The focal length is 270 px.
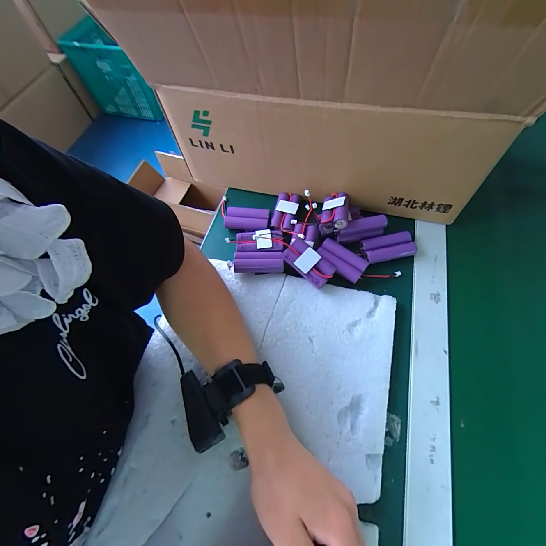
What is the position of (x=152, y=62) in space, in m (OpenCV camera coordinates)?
(-0.127, -0.222, 0.290)

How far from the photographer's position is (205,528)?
0.830ft

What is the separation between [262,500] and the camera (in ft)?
0.690

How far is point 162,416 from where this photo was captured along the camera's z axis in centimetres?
28.9

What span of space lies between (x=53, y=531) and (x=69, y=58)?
2.094 metres

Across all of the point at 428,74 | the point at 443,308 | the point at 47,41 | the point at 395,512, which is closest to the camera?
the point at 428,74

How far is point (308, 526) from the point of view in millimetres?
195

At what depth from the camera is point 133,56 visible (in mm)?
290

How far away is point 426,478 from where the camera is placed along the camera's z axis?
10.47 inches

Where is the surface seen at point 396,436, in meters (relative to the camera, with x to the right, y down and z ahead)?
(0.128, 0.169, 0.284)

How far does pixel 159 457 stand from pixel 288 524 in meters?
0.143

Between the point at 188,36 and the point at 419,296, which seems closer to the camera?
the point at 188,36

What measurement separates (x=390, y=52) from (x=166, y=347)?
366mm

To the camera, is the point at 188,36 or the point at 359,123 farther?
the point at 359,123

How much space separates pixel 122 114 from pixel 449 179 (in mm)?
1953

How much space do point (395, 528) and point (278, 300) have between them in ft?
0.803

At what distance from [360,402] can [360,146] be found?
0.294 m

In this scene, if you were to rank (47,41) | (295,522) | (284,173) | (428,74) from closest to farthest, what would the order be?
(295,522) < (428,74) < (284,173) < (47,41)

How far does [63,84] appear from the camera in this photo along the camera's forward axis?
1459 millimetres

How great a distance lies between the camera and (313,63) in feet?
0.813

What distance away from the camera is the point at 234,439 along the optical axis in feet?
0.934

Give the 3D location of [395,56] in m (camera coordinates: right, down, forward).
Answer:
(0.101, -0.177, 0.225)

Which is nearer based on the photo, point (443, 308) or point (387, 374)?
point (387, 374)
